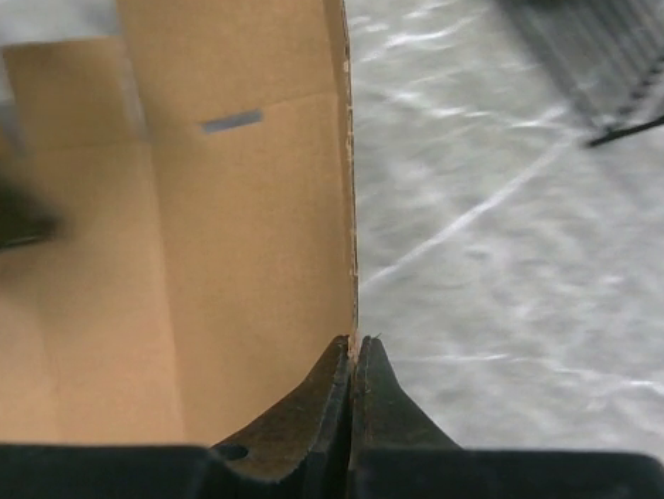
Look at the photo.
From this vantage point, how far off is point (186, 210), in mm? 221 mm or so.
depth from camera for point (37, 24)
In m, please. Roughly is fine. 0.26 m from the camera.
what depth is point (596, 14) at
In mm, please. Point (596, 14) sits about 365 mm away.
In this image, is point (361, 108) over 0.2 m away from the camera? Yes.
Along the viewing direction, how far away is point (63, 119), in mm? Point (63, 119) sits about 230 mm away.
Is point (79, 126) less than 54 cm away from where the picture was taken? Yes.
